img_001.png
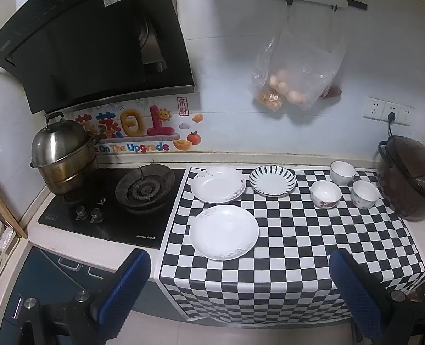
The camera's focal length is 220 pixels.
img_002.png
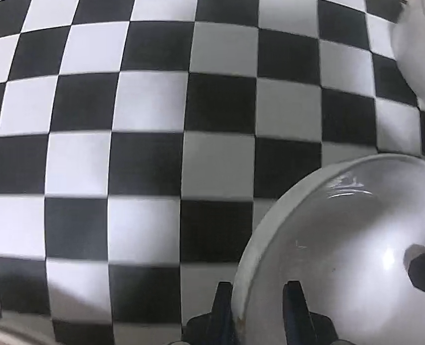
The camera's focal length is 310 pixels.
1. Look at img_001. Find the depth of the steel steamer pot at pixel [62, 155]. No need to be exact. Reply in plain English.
Somewhere near 0.70 m.
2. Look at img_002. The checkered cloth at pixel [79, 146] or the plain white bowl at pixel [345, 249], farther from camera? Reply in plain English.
The checkered cloth is the farther one.
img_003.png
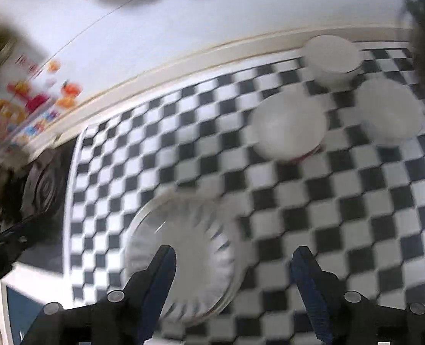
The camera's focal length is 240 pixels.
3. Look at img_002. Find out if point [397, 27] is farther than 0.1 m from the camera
Yes.
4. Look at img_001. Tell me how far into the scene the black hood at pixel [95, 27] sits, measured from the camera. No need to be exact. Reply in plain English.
The camera is 0.46 m from the black hood at pixel [95, 27].
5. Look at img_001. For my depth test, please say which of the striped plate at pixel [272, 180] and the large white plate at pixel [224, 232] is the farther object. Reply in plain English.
The striped plate lies farther out.
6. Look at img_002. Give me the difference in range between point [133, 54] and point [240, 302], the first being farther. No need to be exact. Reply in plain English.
0.08 m farther.
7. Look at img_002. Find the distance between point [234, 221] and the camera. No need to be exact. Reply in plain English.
Depth: 0.18 m.
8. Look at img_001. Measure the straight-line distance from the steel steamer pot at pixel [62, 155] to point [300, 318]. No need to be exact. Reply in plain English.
Best guess: 1.09 m.
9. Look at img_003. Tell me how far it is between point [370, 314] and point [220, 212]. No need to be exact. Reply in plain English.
Just about 0.28 m.
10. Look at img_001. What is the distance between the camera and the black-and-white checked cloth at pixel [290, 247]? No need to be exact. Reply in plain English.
Roughly 0.58 m from the viewpoint.
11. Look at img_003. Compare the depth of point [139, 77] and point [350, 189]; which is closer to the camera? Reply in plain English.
Point [350, 189] is closest.
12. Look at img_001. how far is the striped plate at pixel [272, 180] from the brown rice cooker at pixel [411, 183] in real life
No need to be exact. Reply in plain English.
Approximately 0.53 m.
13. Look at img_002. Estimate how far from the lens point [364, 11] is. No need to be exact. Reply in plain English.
It's about 0.21 m away.
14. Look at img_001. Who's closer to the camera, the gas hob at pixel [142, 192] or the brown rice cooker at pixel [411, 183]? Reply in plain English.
The closer one is the brown rice cooker.
